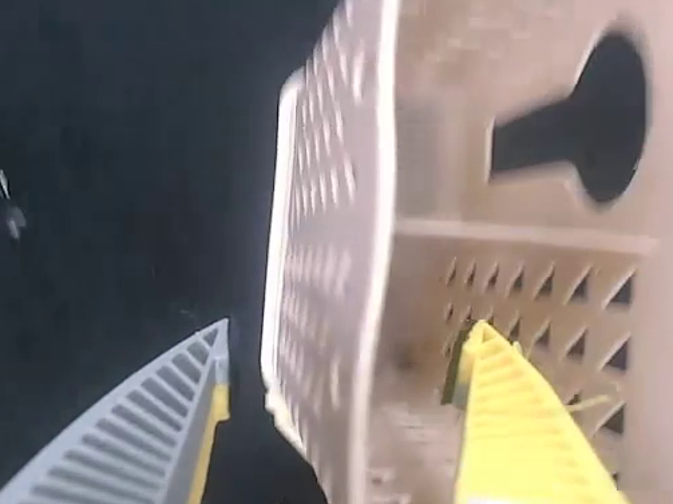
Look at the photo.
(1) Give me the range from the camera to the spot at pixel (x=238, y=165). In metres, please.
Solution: 0.252
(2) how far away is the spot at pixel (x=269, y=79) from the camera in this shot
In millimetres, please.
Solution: 254
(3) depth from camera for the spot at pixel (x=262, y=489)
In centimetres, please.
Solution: 26.0
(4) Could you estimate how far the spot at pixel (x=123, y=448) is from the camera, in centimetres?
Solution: 8.9
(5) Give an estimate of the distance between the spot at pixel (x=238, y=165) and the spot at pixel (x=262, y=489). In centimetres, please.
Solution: 14.0
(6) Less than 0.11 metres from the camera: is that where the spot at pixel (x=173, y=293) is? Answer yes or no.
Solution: no
